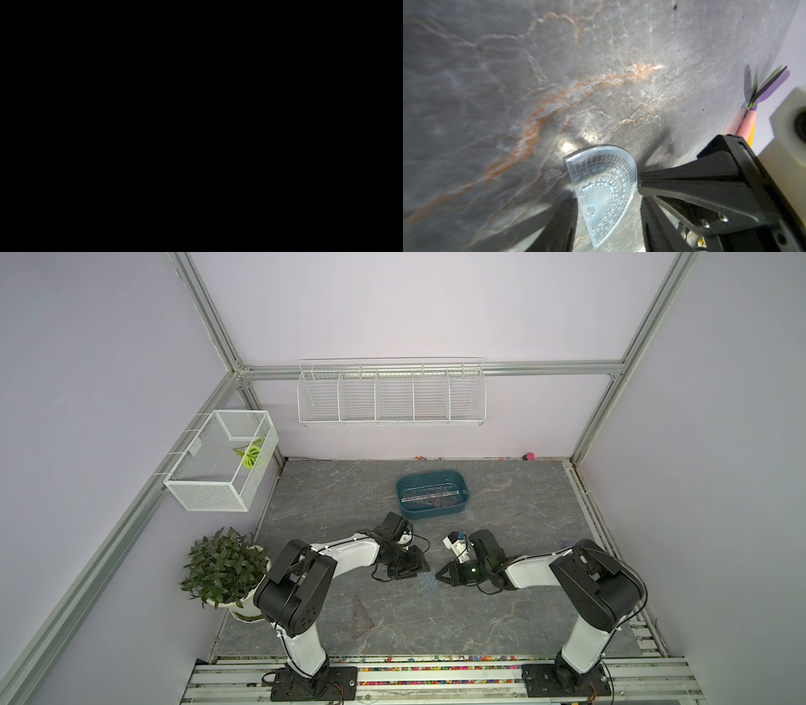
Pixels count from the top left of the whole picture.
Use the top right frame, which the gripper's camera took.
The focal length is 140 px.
> What lateral offset do the fingertips have to make up to be aligned with the bluish protractor at pixel (600, 191), in centimetres?
0.4 left
